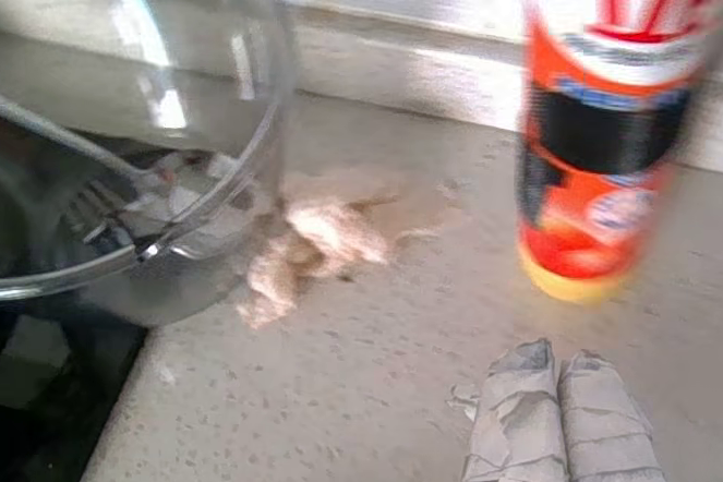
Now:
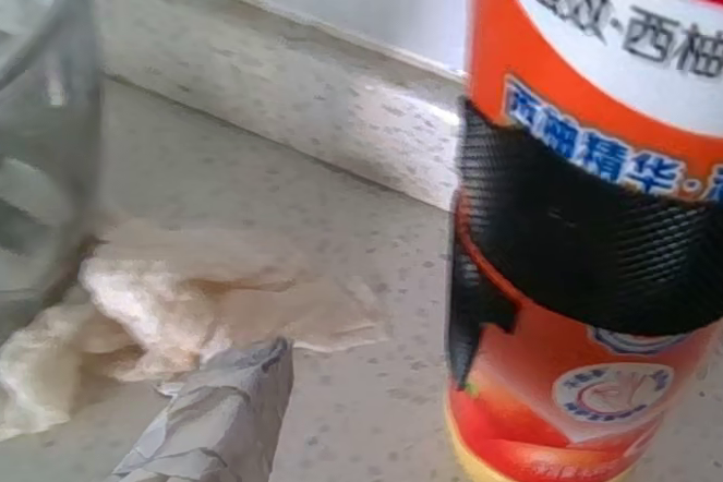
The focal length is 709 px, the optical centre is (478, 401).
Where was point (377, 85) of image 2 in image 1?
[426, 50]
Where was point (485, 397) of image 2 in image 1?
[550, 229]
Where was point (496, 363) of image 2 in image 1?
[556, 207]
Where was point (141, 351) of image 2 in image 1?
[323, 256]
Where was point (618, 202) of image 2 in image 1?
[610, 115]
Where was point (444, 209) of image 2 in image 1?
[479, 124]
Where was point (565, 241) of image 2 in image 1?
[588, 137]
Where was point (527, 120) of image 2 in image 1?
[565, 88]
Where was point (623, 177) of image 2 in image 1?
[611, 105]
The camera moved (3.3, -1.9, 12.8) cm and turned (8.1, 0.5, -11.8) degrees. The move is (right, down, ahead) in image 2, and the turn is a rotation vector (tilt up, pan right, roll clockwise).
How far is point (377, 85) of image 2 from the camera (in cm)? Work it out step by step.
Same point in image 1: (426, 50)
Lens distortion: small
Without the rotation = (426, 50) rotated by (-8.1, -0.5, 11.8) degrees = (482, 163)
Disparity in x = 482 - 377 = 105 px
Pixels from centre = 482 - 478 = 4 px
Depth = (focal length · move right - pixels from centre · move ahead) / disparity = (709 · 3.3 - 4 · 12.8) / 105 = (2339.7 - 51.2) / 105 = 2288.5 / 105 = 21.8 cm
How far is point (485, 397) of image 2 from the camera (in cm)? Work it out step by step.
Same point in image 1: (550, 229)
Lens distortion: small
Without the rotation = (550, 229) rotated by (-8.1, -0.5, 11.8) degrees = (565, 349)
Disparity in x = 565 - 485 = 80 px
Pixels from centre = 565 - 478 = 87 px
Depth = (focal length · move right - pixels from centre · move ahead) / disparity = (709 · 3.3 - 87 · 12.8) / 80 = (2339.7 - 1113.6) / 80 = 1226.1 / 80 = 15.3 cm
